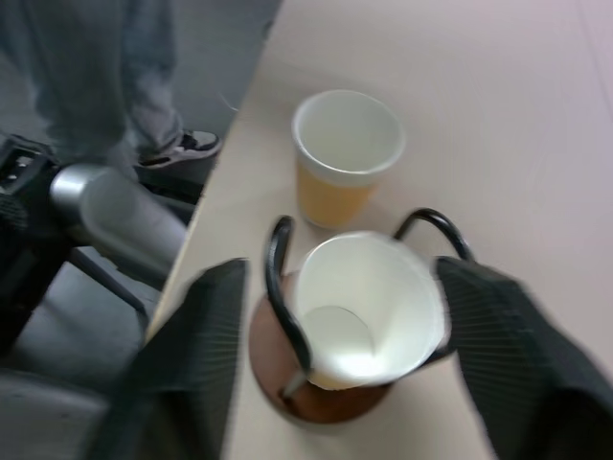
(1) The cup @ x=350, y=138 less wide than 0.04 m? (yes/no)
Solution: No
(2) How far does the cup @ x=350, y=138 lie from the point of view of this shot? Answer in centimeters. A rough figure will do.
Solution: 28 cm
